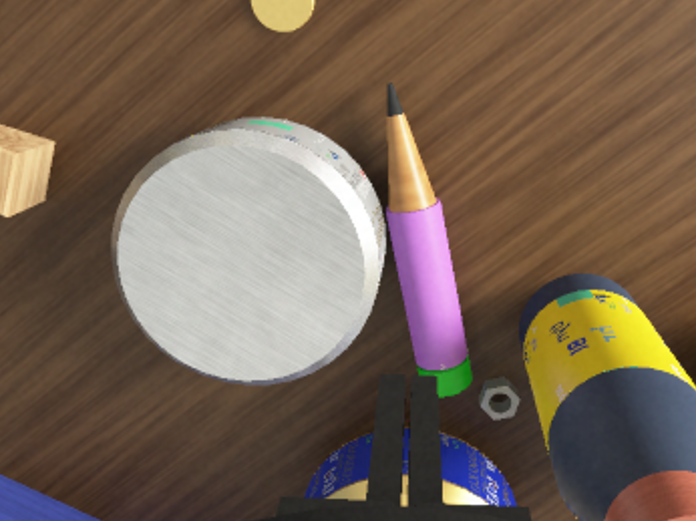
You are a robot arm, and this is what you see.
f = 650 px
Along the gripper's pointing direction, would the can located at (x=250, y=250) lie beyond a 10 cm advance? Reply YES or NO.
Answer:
NO
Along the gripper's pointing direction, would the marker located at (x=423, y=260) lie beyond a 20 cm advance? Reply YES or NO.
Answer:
NO
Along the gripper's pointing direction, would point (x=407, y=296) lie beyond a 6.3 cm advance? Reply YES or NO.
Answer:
YES
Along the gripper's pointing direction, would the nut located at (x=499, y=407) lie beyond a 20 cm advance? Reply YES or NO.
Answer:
NO
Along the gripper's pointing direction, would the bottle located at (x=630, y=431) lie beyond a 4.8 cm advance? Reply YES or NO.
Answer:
NO
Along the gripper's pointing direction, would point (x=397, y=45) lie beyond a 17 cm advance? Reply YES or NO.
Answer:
NO
